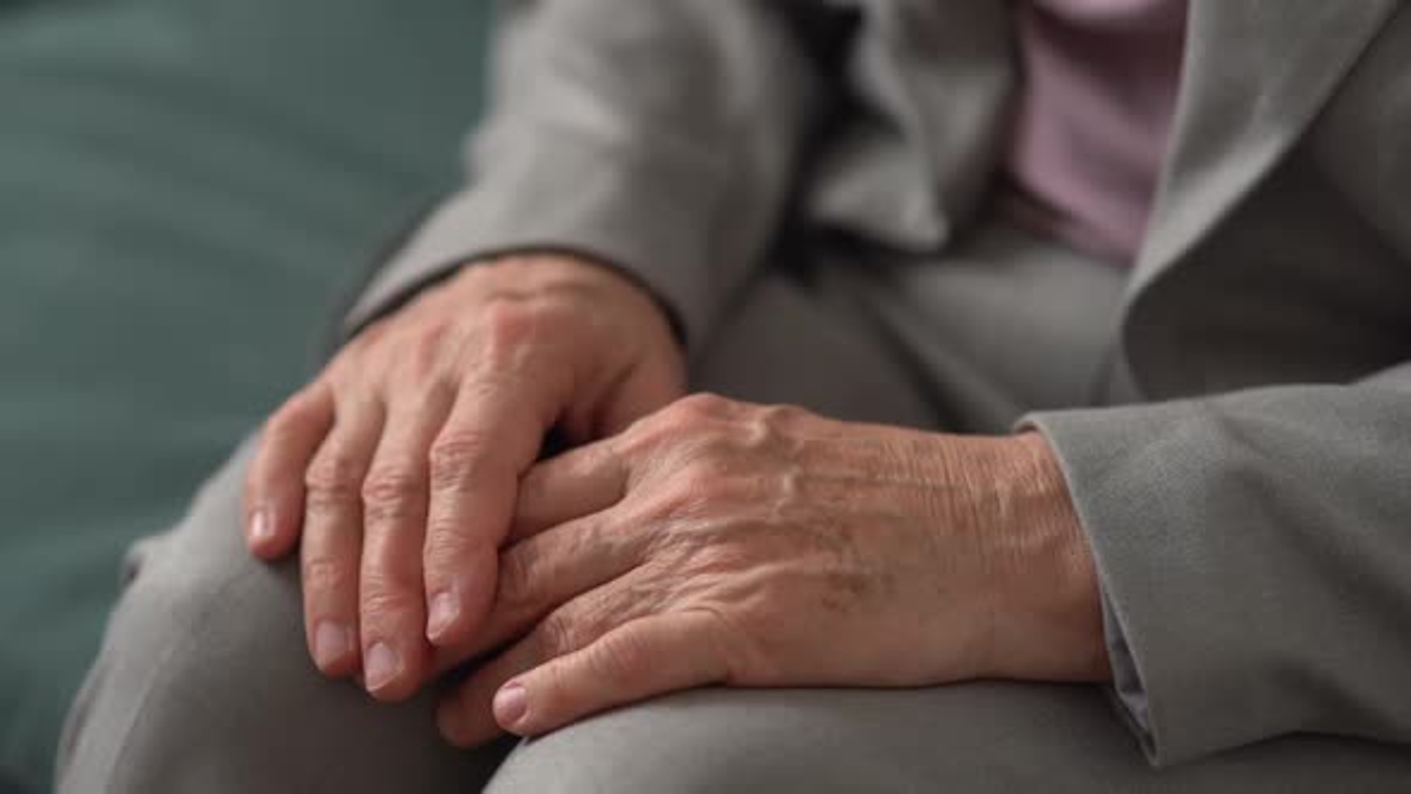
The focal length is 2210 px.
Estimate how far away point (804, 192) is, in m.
0.82
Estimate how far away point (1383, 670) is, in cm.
57.9
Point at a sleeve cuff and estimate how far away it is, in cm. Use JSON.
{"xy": [1161, 575], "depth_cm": 57.5}
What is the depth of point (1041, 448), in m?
0.61
